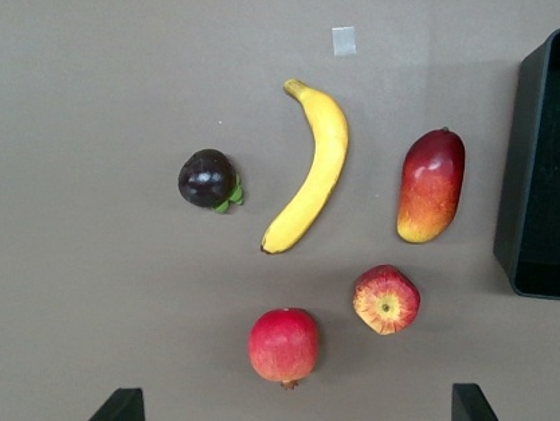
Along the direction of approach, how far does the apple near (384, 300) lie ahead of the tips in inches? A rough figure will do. About 14 inches.
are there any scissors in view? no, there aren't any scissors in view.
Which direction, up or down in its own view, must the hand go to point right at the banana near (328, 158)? Needs to go up.
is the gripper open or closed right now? it's open
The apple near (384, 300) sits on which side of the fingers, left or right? Right.
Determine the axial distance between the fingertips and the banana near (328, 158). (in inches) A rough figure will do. Close to 15 inches.
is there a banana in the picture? yes, there's a yellow banana lying on the surface.
